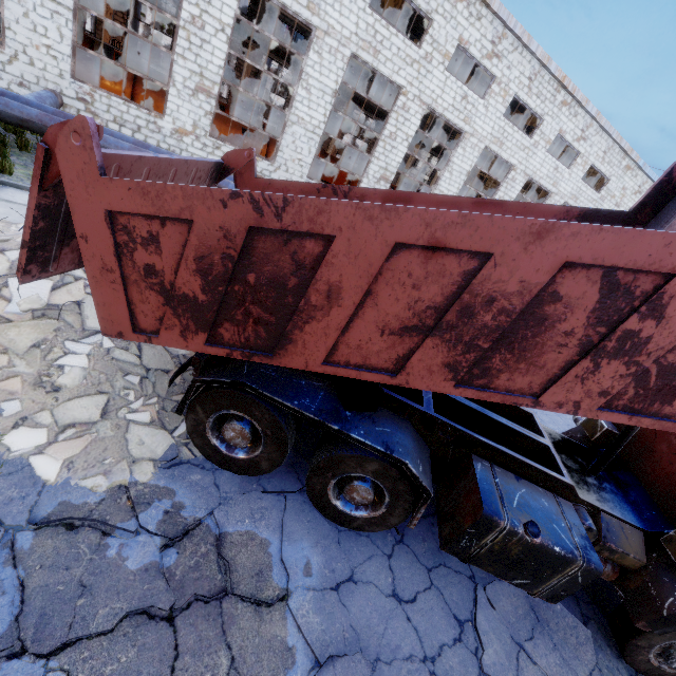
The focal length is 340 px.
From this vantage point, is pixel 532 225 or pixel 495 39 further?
pixel 495 39

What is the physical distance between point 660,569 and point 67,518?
21.0 ft

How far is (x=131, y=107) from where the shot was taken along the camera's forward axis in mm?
12469

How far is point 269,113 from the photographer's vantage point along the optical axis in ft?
220

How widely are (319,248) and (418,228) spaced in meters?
0.75

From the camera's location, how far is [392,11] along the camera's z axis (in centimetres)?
1823

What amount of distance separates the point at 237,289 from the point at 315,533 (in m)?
3.00

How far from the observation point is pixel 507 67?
16500mm

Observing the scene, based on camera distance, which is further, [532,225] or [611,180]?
[611,180]

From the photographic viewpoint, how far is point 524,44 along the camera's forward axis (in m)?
16.0

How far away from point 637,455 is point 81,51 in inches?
844

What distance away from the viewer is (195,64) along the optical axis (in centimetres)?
1241

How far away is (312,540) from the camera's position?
393cm

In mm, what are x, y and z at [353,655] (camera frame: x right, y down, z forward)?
(138, 2858, 3043)

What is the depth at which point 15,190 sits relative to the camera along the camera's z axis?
7.55m

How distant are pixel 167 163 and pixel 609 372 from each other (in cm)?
503

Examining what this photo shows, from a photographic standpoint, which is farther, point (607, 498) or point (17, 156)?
point (17, 156)

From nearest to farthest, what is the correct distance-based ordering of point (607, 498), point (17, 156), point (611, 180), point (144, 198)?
point (144, 198) → point (607, 498) → point (17, 156) → point (611, 180)

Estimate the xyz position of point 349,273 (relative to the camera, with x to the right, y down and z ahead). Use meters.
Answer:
(0.09, -0.50, 2.62)

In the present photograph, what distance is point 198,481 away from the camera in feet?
13.0

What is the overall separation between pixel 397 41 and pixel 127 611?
1913 cm

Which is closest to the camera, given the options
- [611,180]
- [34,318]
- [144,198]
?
[144,198]

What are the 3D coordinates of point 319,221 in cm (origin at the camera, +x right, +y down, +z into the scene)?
(-14, -86, 250)
